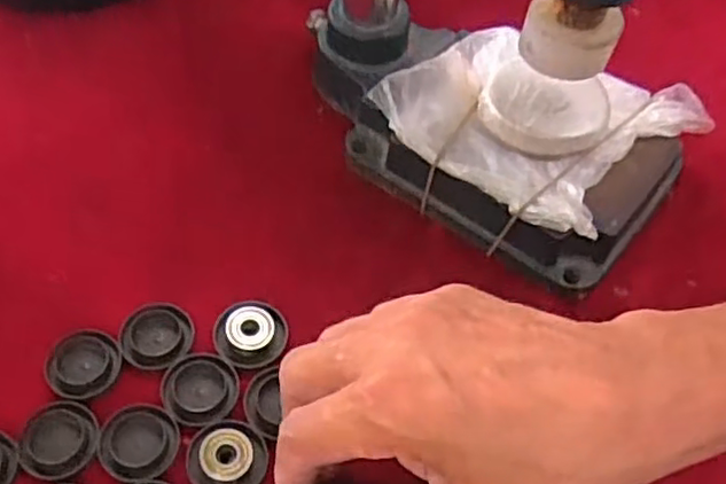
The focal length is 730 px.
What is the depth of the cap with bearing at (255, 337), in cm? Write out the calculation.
Edge pixels: (214, 336), (287, 336)
Physical size ≈ 3.3 cm
Size in the image = 287 - 214 = 73 px
Distance from the camera = focal length * physical size / size in the image = 730 * 3.3 / 73 = 33.0 cm
